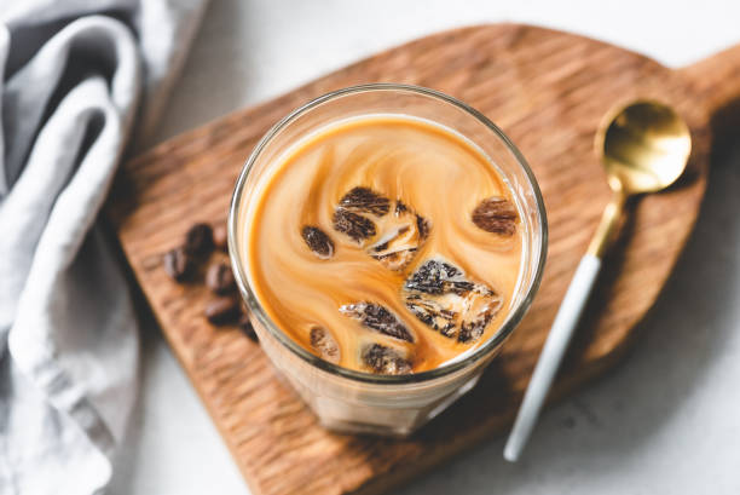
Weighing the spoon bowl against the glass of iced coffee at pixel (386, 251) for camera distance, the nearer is the glass of iced coffee.
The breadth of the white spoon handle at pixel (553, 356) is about 0.006 m.
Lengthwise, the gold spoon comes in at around 0.130 m.
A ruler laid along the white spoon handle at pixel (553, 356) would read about 0.071 m.
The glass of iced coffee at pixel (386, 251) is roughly 0.091 m across.
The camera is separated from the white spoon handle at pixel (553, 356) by 0.390 m.
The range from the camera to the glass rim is 0.318 m.
